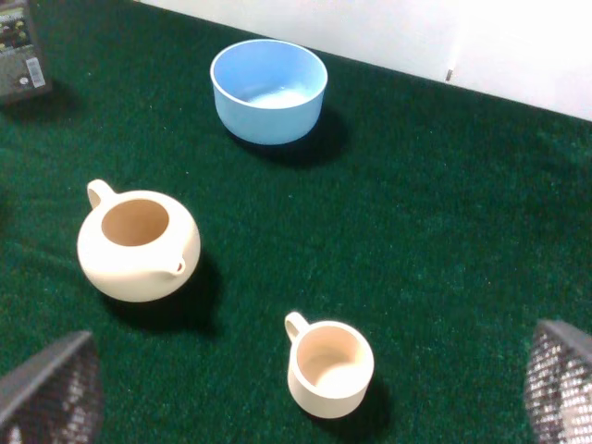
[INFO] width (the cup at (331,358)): 56 millimetres
